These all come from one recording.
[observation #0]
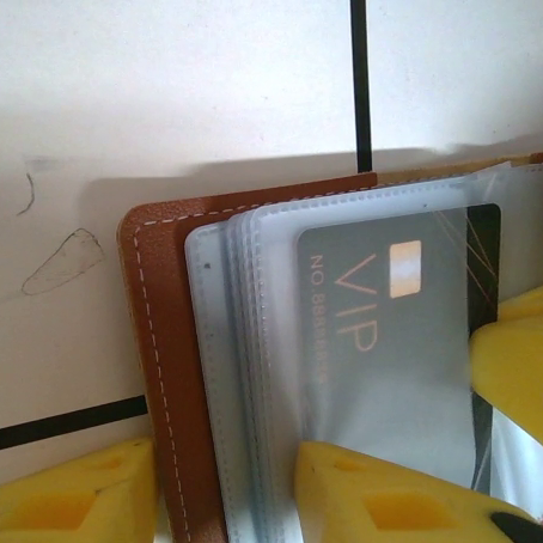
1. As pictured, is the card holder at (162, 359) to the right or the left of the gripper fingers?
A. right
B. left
B
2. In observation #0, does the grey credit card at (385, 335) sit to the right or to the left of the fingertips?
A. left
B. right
B
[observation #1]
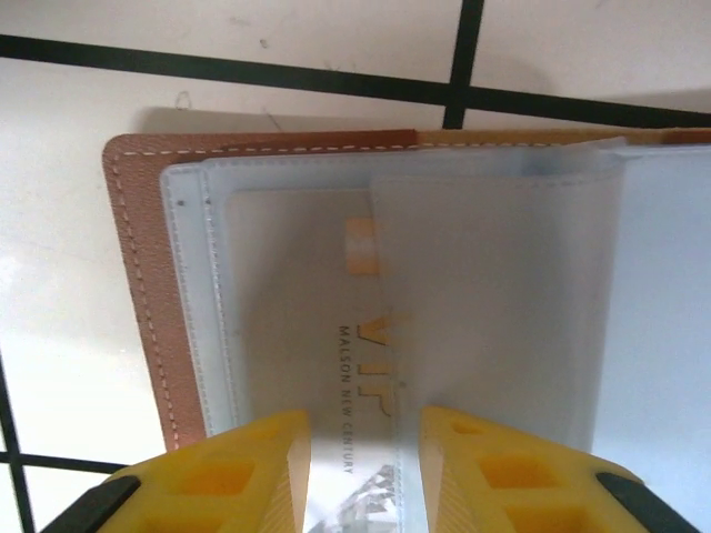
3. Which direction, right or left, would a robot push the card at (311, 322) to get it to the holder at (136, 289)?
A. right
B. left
B
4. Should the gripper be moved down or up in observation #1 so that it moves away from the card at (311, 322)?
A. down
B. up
A
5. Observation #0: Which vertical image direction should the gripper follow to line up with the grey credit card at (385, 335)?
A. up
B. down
A
